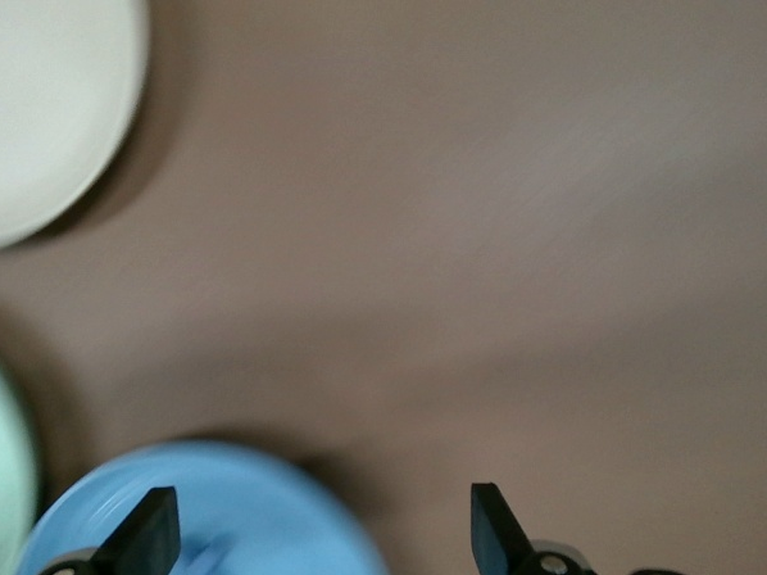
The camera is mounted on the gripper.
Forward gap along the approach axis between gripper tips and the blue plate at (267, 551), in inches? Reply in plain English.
Along where the gripper points, the separation between its tips and the blue plate at (267, 551) is 3.6 inches.

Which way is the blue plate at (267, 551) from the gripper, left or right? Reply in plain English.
In the photo, the blue plate at (267, 551) is found to the left of the gripper.

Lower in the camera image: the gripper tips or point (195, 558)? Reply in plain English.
In the camera image, point (195, 558) appears lower than the gripper tips.

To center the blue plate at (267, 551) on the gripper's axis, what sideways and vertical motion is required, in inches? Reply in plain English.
Aligning the claw with the blue plate at (267, 551) in the gripper frame takes 1.5 inches to the left and 3.2 inches down.

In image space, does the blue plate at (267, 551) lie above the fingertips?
No.

